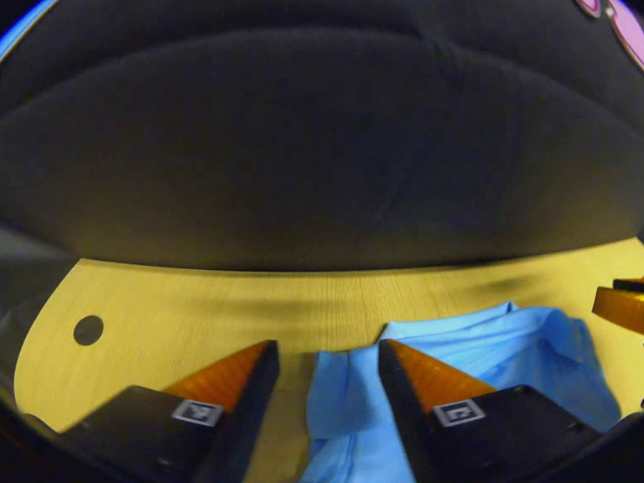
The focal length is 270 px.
Q: 3.3 in — is the point at column 439, row 117 closer than that to the camera?
[A] No
[B] Yes
A: [A]
Q: dist the point at column 204, row 47 to the point at column 439, row 117?
[A] 4.8 in
[B] 1.6 in
[C] 2.8 in
A: [A]
Q: What depth does the camera see the point at column 303, row 202 at?
[A] 7.0 in
[B] 4.8 in
[C] 10.0 in
[D] 14.4 in
A: [A]
Q: What's the z-distance of the point at column 510, row 93 from the camera?
[A] 18.1 in
[B] 6.4 in
[C] 3.8 in
[D] 10.8 in
A: [C]
Q: I want to know how far the point at column 226, row 302 is from the camera.
[A] 21.9 in
[B] 6.9 in
[C] 10.2 in
[D] 14.9 in
A: [C]
